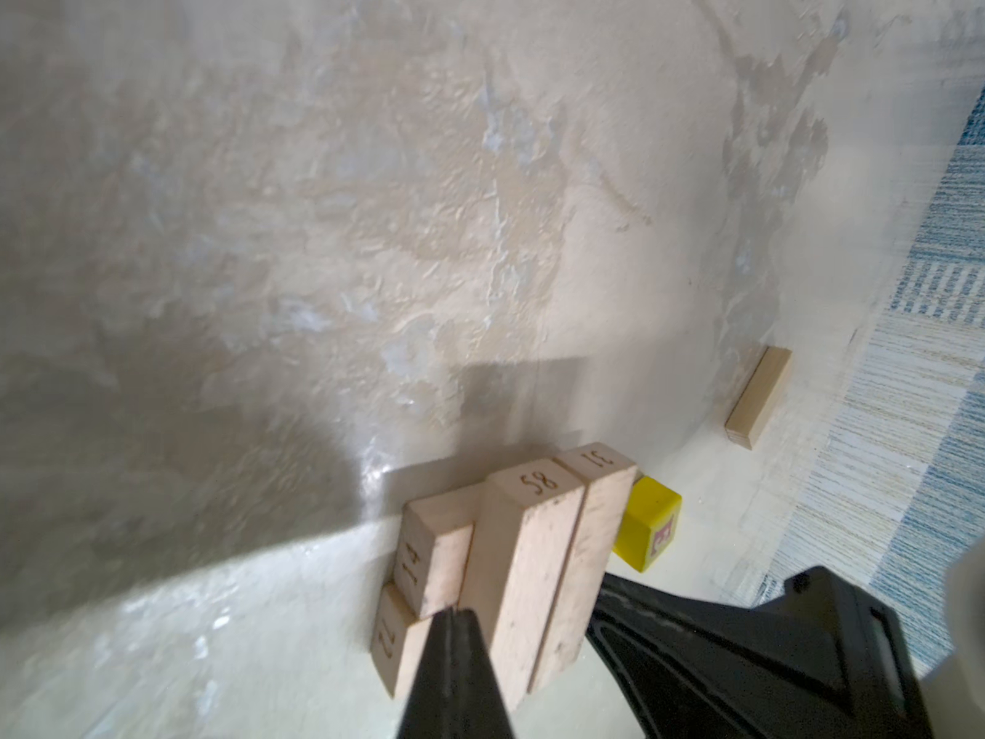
Prompt: Shove the thin tan block located at (759, 396) toward the small tan block located at (439, 516): does it go left or right in this picture?
A. right
B. left
Response: B. left

Prompt: Moving the thin tan block located at (759, 396) the greatest distance sideways to touch a side border, which border, right or left, would it touch?
A. left
B. right
Response: A. left

Prompt: If someone denied that the thin tan block located at (759, 396) is farther from the camera than the small tan block located at (439, 516), would they be wrong or right?
A. wrong
B. right
Response: A. wrong

Prompt: Is it accurate to tell a viewer of this photo that the yellow lettered block located at (653, 506) sits on the left side of the small tan block located at (439, 516)?
A. no
B. yes
Response: A. no

Prompt: Towing the yellow lettered block located at (653, 506) and the pale grooved block located at (596, 463) away from the lens together, is the pale grooved block located at (596, 463) the trailing one?
A. yes
B. no
Response: A. yes

Prompt: When handing tools across in bottom-to-top image order, which of the thin tan block located at (759, 396) or the small tan block located at (439, 516) passes over first?
A. the thin tan block
B. the small tan block
Response: B. the small tan block

